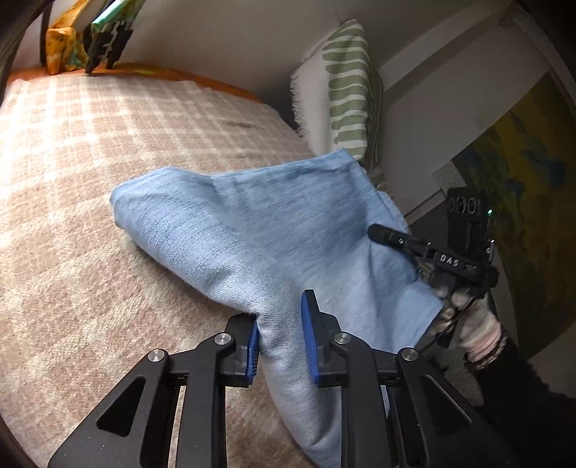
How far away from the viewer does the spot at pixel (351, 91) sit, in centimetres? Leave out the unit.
46.6

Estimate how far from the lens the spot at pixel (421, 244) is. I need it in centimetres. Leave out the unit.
18.7

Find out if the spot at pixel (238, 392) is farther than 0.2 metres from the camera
No

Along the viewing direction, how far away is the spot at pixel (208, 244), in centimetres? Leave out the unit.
9.9

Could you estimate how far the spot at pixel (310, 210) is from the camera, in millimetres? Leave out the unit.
188

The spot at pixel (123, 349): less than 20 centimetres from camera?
Yes

